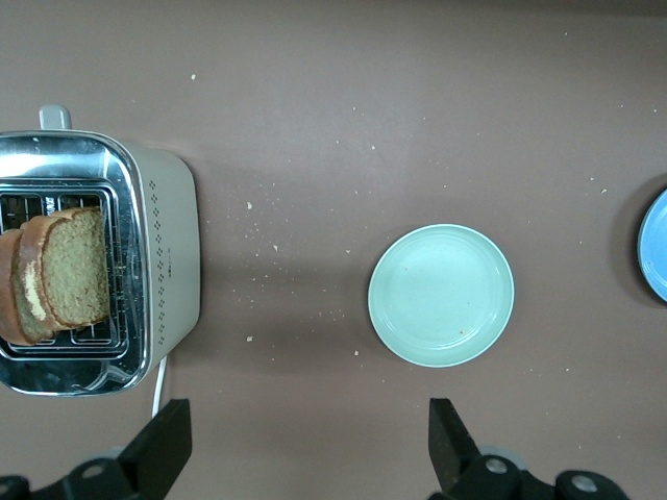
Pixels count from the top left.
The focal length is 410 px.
If someone blew on the toaster from the side facing away from the middle of the photo, which way would it drift in the image, left or right?
right

If a tag for the gripper must sit beside it facing the toaster, should it go on the gripper's left or right side?
left

